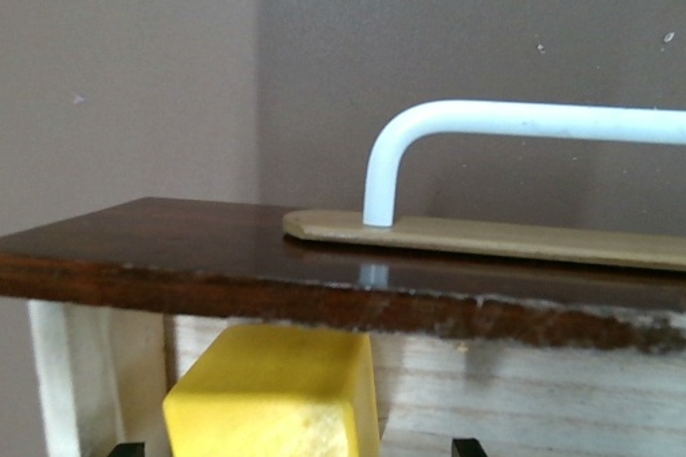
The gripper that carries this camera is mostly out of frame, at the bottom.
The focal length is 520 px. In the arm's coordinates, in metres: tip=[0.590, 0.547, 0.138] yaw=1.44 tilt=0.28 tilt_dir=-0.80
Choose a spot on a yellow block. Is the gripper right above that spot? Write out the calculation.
Yellow block: pixel (276, 440)
Going straight down, the gripper lands at: (300, 449)
Gap right in the picture: about 0.002 m
Gap up in the picture: about 0.028 m
Picture right, in the arm's axes = (cos(yaw), sin(yaw)) = (cos(1.44), sin(1.44)) = (0.130, 0.991)
Picture up, in the arm's axes = (-sin(yaw), cos(yaw)) = (-0.991, 0.130)
Move = gap right * picture right + gap up * picture up = 0.002 * (0.130, 0.991) + 0.028 * (-0.991, 0.130) = (-0.027, 0.006) m
Target = tip + move = (0.590, 0.547) + (-0.027, 0.006) = (0.563, 0.553) m
Length of the move = sqrt((-0.027)^2 + 0.006^2) = 0.028 m
Lined up (within 0.02 m)? 0.028 >= 0.02, so no
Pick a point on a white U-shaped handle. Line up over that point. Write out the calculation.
White U-shaped handle: pixel (545, 132)
Going straight down, the gripper lands at: (300, 449)
Gap right in the picture: about 0.062 m
Gap up in the picture: about 0.099 m
Picture right, in the arm's axes = (cos(yaw), sin(yaw)) = (cos(1.44), sin(1.44)) = (0.130, 0.991)
Picture up, in the arm's axes = (-sin(yaw), cos(yaw)) = (-0.991, 0.130)
Move = gap right * picture right + gap up * picture up = 0.062 * (0.130, 0.991) + 0.099 * (-0.991, 0.130) = (-0.090, 0.074) m
Target = tip + move = (0.590, 0.547) + (-0.090, 0.074) = (0.500, 0.621) m
Length of the move = sqrt((-0.090)^2 + 0.074^2) = 0.117 m
Lined up before the move (within 0.02 m)? 0.117 >= 0.02, so no
